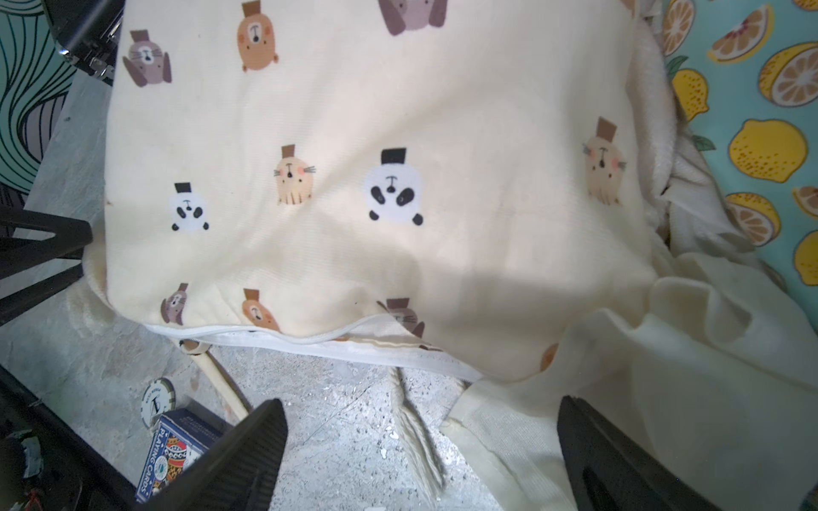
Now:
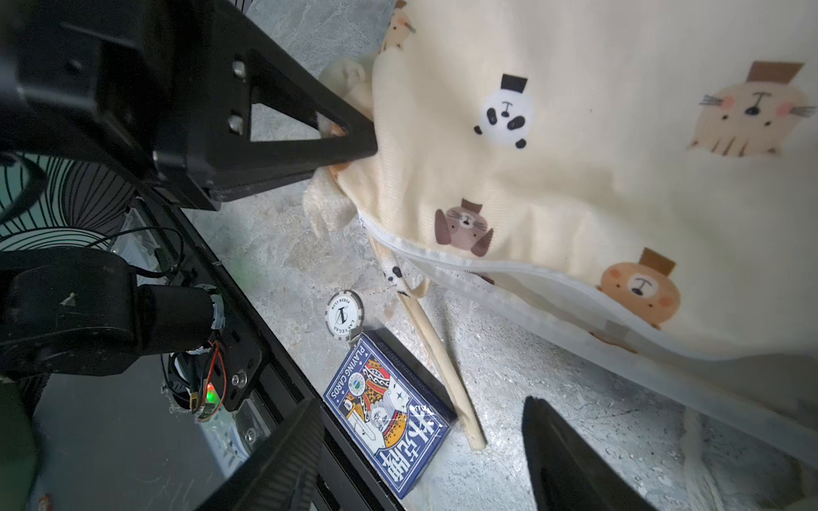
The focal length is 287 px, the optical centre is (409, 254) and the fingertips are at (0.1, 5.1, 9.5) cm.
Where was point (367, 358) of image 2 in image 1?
[167, 438]
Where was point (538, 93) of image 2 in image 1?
[201, 189]
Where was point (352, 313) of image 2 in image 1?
[164, 399]
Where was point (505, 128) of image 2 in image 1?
[193, 218]
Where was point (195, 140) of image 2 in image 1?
out of view
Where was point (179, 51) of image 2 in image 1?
out of view
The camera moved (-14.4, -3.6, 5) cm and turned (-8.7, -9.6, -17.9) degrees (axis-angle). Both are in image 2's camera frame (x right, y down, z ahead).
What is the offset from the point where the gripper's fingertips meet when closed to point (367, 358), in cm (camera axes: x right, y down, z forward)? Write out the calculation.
In image 1: (167, 438)
Lens distortion: small
With the camera's turn undone = (167, 438) rotated by (8.7, 9.6, 17.9) degrees = (220, 305)
Shift in x = 220 - 367 = -147 px
Pixels from centre = 220 - 409 = -189 px
Depth = (focal length * move right - pixels from centre * move ahead) / shift = (287 * (-14.4) - (-189) * 5) / (-147) = (-4132.8 - (-945)) / (-147) = -3187.8 / (-147) = 21.7 cm
Right of the camera: about -3.2 cm
Down from the camera: about 7.3 cm
From the fingertips = (right, down, depth) - fingertips = (-3.2, 7.3, 21.7) - (0.1, 5.1, 9.5) = (-3.3, 2.2, 12.2) cm
Between the fingers? no
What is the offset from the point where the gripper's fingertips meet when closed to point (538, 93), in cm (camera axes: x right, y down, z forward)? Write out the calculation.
In image 1: (201, 189)
Lens distortion: small
With the camera's turn undone = (201, 189) rotated by (8.7, 9.6, 17.9) degrees = (291, 98)
Shift in x = 291 - 538 = -247 px
Pixels from centre = 291 - 409 = -118 px
Depth = (focal length * move right - pixels from centre * move ahead) / shift = (287 * (-14.4) - (-118) * 5) / (-247) = (-4132.8 - (-590)) / (-247) = -3542.8 / (-247) = 14.3 cm
Right of the camera: about 6.4 cm
Down from the camera: about -7.5 cm
From the fingertips = (right, down, depth) - fingertips = (6.4, -7.5, 14.3) - (0.1, 5.1, 9.5) = (6.3, -12.6, 4.8) cm
Between the fingers? no
